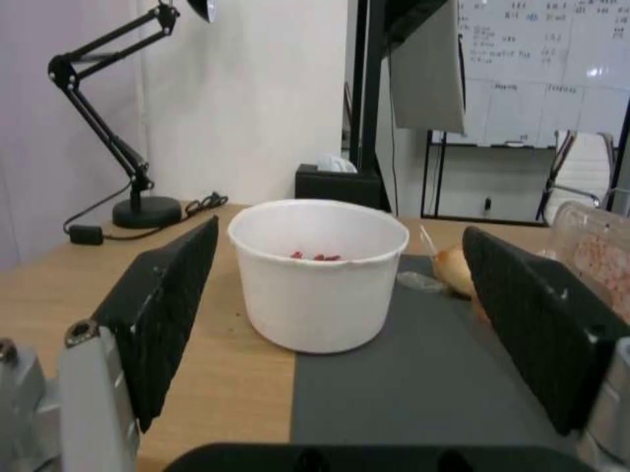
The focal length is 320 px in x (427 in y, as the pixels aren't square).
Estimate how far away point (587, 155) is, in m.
2.265
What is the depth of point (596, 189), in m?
2.272
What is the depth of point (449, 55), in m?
1.620
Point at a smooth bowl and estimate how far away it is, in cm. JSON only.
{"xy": [317, 276], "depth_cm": 32.2}
